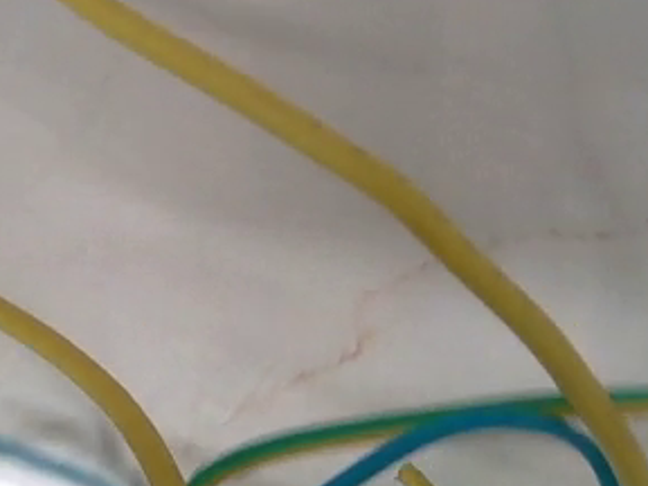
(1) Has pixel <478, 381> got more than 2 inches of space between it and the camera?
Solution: Yes
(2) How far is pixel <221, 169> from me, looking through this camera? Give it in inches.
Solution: ~5.2 inches
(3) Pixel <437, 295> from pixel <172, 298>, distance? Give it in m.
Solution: ~0.040 metres
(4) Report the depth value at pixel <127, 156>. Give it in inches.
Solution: ~5.2 inches
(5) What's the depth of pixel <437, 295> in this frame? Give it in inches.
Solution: ~5.3 inches
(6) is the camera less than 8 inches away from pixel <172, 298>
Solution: Yes
